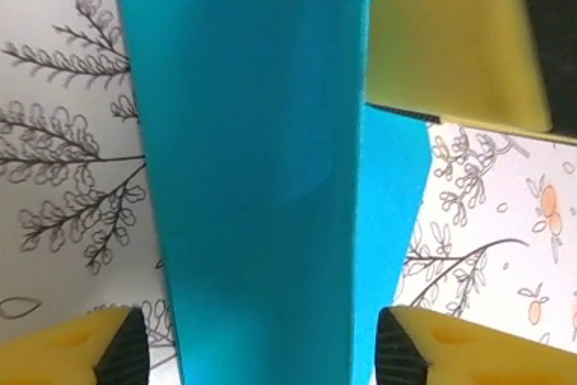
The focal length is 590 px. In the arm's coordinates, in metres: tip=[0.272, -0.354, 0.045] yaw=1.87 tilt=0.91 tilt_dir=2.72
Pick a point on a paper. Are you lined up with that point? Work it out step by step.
Paper: at (246, 134)
Where the gripper would land, going straight down: (164, 313)
Gap right in the image: about 0.020 m
Gap up in the image: about 0.038 m
Image right, in the arm's axes = (cos(yaw), sin(yaw)) = (cos(1.87), sin(1.87)) = (-0.295, 0.956)
Image up, in the arm's axes = (-sin(yaw), cos(yaw)) = (-0.956, -0.295)
Move = gap right * image right + gap up * image up = 0.020 * (-0.295, 0.956) + 0.038 * (-0.956, -0.295) = (-0.042, 0.008) m
Goal = tip + move = (0.272, -0.354) + (-0.042, 0.008) = (0.230, -0.346) m
Distance to move = sqrt((-0.042)^2 + 0.008^2) = 0.043 m
Lined up (within 0.02 m)? 0.043 >= 0.02, so no
